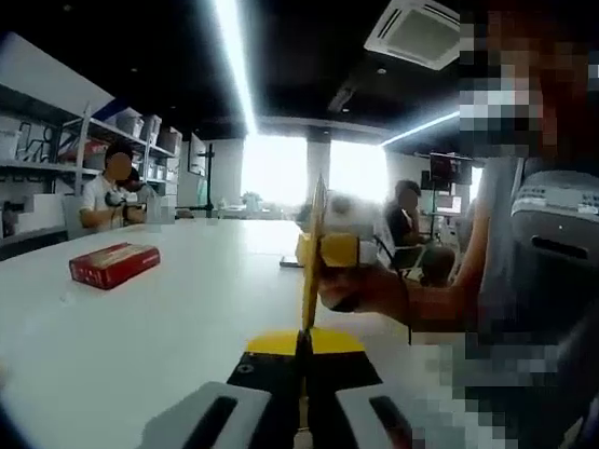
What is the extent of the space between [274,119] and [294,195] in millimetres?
1670

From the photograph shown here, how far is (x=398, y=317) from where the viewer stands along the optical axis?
277 mm

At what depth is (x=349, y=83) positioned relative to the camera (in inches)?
117.43

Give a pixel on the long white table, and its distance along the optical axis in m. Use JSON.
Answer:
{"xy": [134, 340], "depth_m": 0.215}

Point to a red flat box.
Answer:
(113, 264)

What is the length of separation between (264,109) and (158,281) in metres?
4.430

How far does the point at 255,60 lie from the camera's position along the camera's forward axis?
249.0cm

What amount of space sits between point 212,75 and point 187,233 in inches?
108.75

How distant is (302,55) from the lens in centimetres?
239.4

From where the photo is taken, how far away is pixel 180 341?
0.241m

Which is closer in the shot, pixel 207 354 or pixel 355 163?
pixel 207 354

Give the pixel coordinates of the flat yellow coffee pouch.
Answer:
(316,245)

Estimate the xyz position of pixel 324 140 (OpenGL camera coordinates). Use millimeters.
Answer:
(541, 1874, -4869)

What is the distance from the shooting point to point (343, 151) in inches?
192.19

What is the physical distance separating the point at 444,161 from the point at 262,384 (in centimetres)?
291.1

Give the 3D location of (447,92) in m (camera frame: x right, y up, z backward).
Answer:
(2.305, 2.107, -2.598)

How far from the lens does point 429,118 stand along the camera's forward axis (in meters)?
3.527

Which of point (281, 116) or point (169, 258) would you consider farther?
point (281, 116)

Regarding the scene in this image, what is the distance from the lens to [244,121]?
4407 millimetres

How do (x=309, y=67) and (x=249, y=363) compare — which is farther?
(x=309, y=67)
